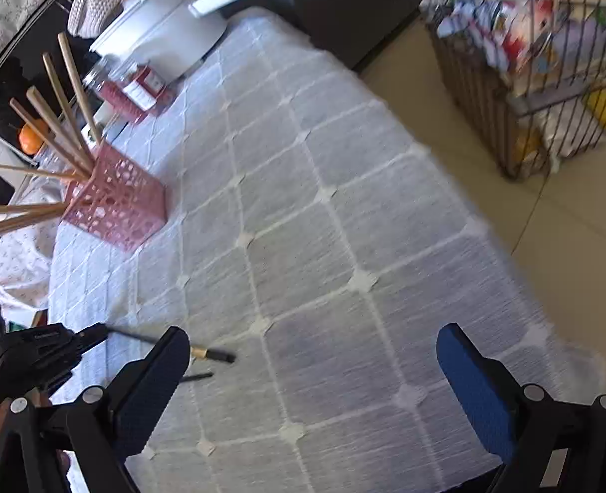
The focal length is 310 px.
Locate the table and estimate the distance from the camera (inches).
(319,239), 8 inches

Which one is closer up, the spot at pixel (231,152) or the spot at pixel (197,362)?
The spot at pixel (197,362).

